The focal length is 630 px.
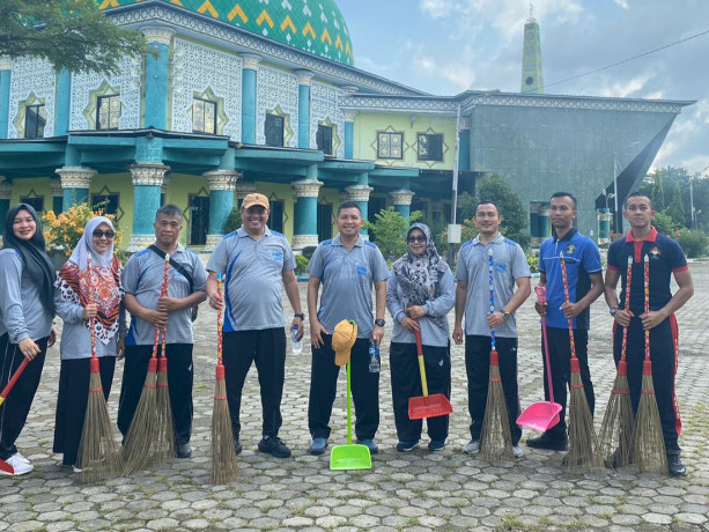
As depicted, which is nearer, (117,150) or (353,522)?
(353,522)

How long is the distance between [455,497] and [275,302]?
1867mm

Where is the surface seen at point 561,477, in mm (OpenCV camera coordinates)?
(1390, 1416, 4178)

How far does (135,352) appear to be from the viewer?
4.53 metres

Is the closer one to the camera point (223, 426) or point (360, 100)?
point (223, 426)

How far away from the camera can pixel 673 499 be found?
376 centimetres

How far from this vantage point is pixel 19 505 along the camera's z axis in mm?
3701

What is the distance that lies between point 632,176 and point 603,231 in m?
3.46

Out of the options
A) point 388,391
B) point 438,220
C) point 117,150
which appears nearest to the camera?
point 388,391

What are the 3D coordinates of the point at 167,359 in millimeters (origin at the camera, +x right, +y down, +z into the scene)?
(-1349, 671, 4553)

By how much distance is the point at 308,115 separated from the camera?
1052 inches

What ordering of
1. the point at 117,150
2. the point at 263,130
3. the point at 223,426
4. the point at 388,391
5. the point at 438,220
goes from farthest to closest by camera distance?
the point at 438,220 > the point at 263,130 > the point at 117,150 > the point at 388,391 > the point at 223,426

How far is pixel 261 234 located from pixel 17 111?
24599 mm

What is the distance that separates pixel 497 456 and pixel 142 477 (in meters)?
2.46

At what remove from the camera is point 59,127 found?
23.7 m

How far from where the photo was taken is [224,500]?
3.78m

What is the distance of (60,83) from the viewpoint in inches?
936

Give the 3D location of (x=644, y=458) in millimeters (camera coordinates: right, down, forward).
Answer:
(1979, 1312, 4231)

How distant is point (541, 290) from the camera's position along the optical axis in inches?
182

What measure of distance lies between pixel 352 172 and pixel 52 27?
12.2 meters

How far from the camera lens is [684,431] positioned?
5.18 m

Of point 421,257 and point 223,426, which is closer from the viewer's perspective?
point 223,426

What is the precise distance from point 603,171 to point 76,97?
2407 cm
